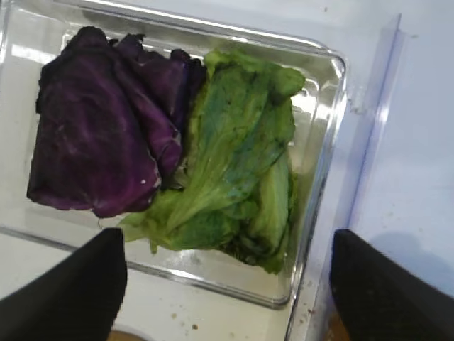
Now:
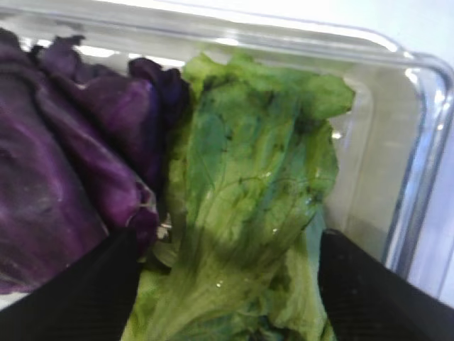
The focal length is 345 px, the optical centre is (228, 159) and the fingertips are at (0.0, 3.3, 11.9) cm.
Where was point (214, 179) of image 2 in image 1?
[218, 128]
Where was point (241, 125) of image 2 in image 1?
[236, 94]
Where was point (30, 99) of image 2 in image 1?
[109, 68]
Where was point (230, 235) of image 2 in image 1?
[225, 160]
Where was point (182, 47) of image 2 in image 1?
[202, 47]
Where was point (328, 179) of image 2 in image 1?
[288, 132]
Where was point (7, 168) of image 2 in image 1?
[93, 110]
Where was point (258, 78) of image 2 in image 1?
[248, 64]
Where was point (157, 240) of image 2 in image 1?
[178, 169]
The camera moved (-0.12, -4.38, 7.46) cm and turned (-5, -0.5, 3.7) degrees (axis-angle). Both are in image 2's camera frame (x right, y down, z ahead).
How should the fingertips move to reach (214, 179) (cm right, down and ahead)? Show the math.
In image 1: (218, 128)
Lens distortion: small
With the camera's turn undone = (218, 128) rotated by (5, 0.5, -3.7) degrees = (218, 98)
Disparity in y = 98 - 179 = -81 px
Pixels from centre = 98 - 159 = -61 px
Depth = (focal length · move down - pixels from centre · move ahead) / disparity = (345 · (-4.38) - (-61) · 7.46) / (-81) = (-1511.1 - (-455.06)) / (-81) = -1056.04 / (-81) = 13.0 cm
Right of the camera = (x - centre x) · depth / focal length = (214 - 228) · 13.0 / 345 = -0.5 cm
Down from the camera = (y - centre y) · depth / focal length = (179 - 159) · 13.0 / 345 = 0.8 cm
Offset = (right, down, depth) - fingertips = (-0.5, 0.8, 13.0) - (0.0, 3.3, 11.9) = (-0.5, -2.5, 1.1) cm
Between the fingers? no
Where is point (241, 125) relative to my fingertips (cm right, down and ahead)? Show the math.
In image 1: (236, 94)
Lens distortion: small
With the camera's turn undone = (236, 94) rotated by (5, 0.5, -3.7) degrees = (234, 62)
Disparity in y = 62 - 125 = -63 px
Pixels from centre = 62 - 159 = -97 px
Depth = (focal length · move down - pixels from centre · move ahead) / disparity = (345 · (-4.38) - (-97) · 7.46) / (-63) = (-1511.1 - (-723.62)) / (-63) = -787.48 / (-63) = 12.5 cm
Right of the camera = (x - centre x) · depth / focal length = (241 - 228) · 12.5 / 345 = 0.5 cm
Down from the camera = (y - centre y) · depth / focal length = (125 - 159) · 12.5 / 345 = -1.2 cm
Offset = (right, down, depth) - fingertips = (0.5, -1.2, 12.5) - (0.0, 3.3, 11.9) = (0.5, -4.5, 0.6) cm
Between the fingers? no
